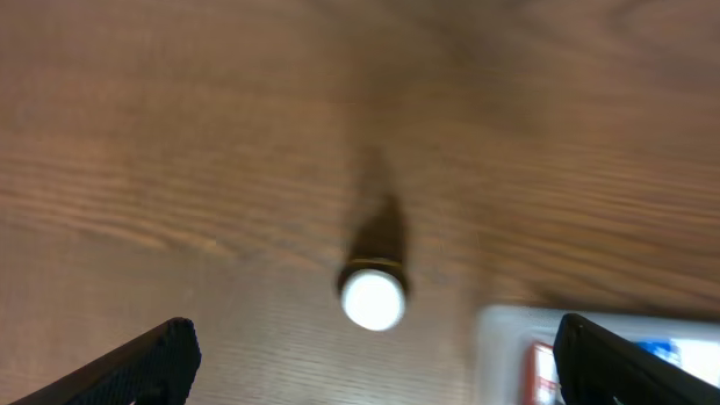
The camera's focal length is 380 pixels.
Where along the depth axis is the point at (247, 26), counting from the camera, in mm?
The depth is 333 millimeters.

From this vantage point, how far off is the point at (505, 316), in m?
Estimated at 0.307 meters.

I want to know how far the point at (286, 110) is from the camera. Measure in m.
Roughly 0.326 meters.

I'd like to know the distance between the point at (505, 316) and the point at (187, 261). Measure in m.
They're about 0.270 meters apart.

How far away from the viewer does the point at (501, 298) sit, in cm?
Roughly 30.8 centimeters.

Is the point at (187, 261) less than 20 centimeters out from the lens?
no

